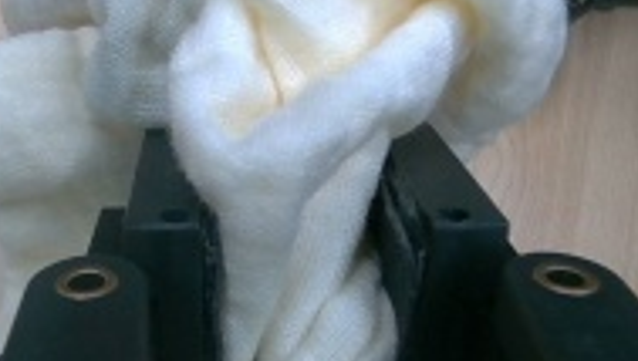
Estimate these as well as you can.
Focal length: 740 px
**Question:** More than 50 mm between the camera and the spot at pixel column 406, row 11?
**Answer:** yes

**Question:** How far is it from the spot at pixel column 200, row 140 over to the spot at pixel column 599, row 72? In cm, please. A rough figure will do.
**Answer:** 24 cm

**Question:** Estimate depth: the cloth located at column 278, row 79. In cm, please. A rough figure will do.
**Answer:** 9 cm

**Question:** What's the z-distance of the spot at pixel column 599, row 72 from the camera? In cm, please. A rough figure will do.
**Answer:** 29 cm

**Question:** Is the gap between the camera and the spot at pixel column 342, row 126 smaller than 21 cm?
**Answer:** yes

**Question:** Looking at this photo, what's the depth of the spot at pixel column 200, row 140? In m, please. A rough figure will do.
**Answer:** 0.09 m

